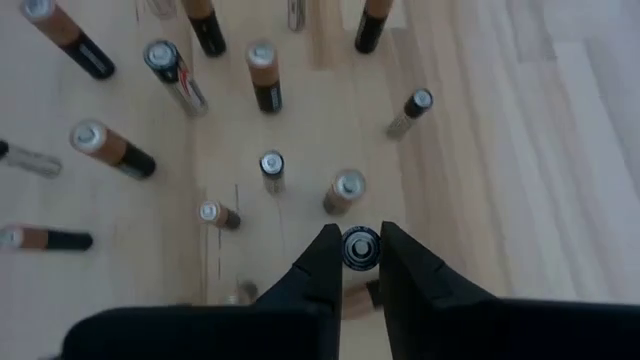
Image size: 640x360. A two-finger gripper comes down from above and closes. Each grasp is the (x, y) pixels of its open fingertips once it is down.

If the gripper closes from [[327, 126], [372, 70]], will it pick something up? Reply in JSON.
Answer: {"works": false, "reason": "misses"}

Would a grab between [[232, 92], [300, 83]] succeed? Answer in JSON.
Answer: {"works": true}

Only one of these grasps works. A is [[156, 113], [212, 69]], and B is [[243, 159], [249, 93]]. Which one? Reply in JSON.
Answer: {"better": "A", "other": "misses"}

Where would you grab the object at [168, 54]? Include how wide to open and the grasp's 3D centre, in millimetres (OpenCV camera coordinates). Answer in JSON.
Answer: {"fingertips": [[152, 108], [215, 73]], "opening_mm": 36, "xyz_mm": [-70, -47, 165]}

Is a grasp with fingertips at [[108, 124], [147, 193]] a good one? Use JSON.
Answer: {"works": true}

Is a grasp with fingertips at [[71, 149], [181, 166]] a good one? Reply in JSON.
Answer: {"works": true}

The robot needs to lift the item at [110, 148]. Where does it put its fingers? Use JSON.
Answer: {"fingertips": [[103, 190], [150, 128]]}

